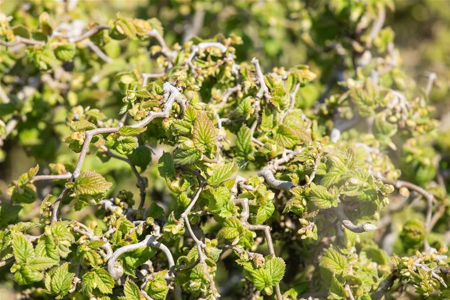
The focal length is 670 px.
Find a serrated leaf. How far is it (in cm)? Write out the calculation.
Position in the image: (203, 132)
Edges: (201, 112), (206, 149)
Span in the image = √((206 − 201)² + (149 − 112)²) = 37 px
Physical span ≈ 3.2 cm
Depth = focal length × physical span / span in the image = 670 × 3.2 / 37 = 57.9 cm
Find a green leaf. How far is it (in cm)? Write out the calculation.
Position in the image: (91, 184)
Edges: (75, 184), (112, 184)
Span in the image = 112 − 75 = 37 px
Physical span ≈ 3.2 cm
Depth = focal length × physical span / span in the image = 670 × 3.2 / 37 = 57.9 cm
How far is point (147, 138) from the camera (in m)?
0.658
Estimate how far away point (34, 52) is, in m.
0.760
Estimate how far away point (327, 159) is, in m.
0.630
